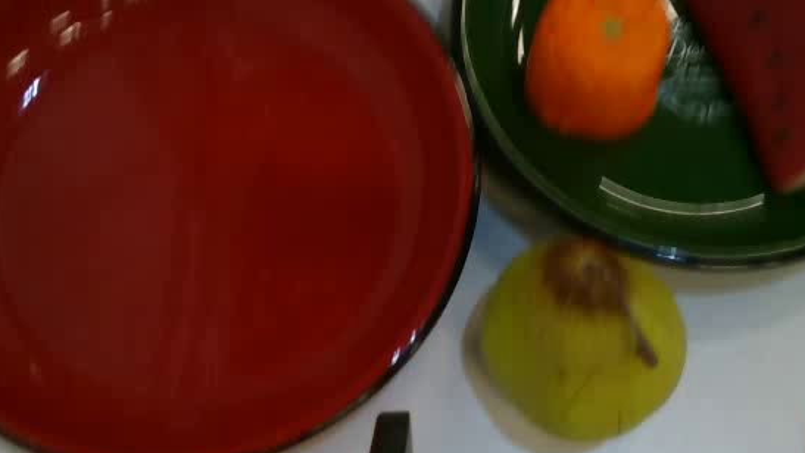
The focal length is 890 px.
Prompt: Hey, how wide's the pear? No need to be exact.
Response: 7 cm.

Prompt: Compute the depth of the red plate at (224,193) in camera coordinates. No need to be exact.
Response: 39 cm.

